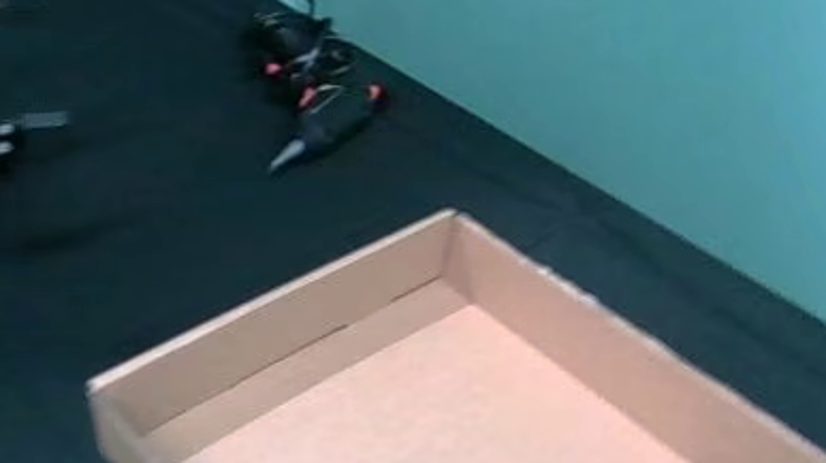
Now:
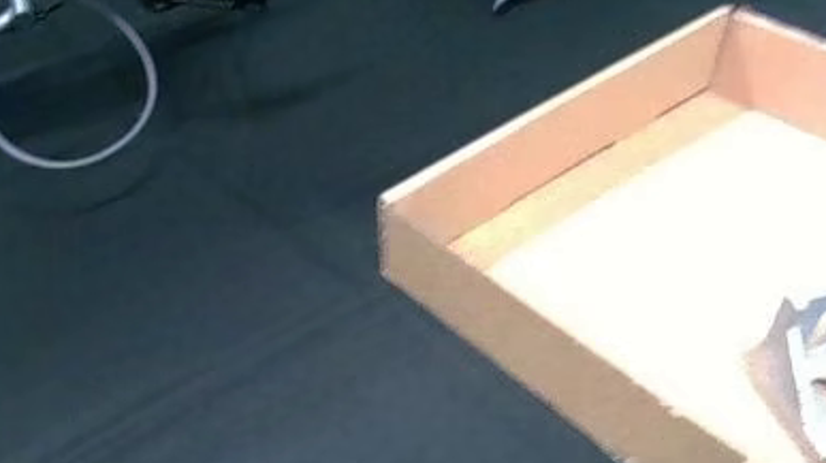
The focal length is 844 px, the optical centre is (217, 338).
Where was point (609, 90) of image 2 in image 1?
[334, 282]
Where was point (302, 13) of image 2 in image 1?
[95, 151]
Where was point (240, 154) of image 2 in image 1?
out of view
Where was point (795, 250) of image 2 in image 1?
[477, 455]
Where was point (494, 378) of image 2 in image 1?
out of view
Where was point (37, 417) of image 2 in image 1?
out of view
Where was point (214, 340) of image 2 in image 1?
out of view
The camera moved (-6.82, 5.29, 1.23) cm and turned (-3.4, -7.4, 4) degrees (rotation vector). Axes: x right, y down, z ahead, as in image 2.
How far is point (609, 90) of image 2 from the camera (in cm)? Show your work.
Same point in image 1: (334, 282)
Lens distortion: small
Corrected for the turn = (334, 282) rotated by (3.4, 7.4, -4) degrees = (443, 217)
Shift in x = 443 - 609 = -166 px
Pixels from centre = 443 - 217 = 226 px
Depth = (focal length * move right - pixels from centre * move ahead) / shift = (844 * (-6.82) - 226 * 1.23) / (-166) = (-5756.08 - 277.98) / (-166) = -6034.06 / (-166) = 36.3 cm
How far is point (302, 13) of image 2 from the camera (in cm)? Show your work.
Same point in image 1: (95, 151)
Lens distortion: small
Corrected for the turn = (95, 151) rotated by (3.4, 7.4, -4) degrees = (189, 105)
Shift in x = 189 - 302 = -113 px
Pixels from centre = 189 - 217 = -28 px
Depth = (focal length * move right - pixels from centre * move ahead) / shift = (844 * (-6.82) - (-28) * 1.23) / (-113) = (-5756.08 - (-34.44)) / (-113) = -5721.64 / (-113) = 50.6 cm
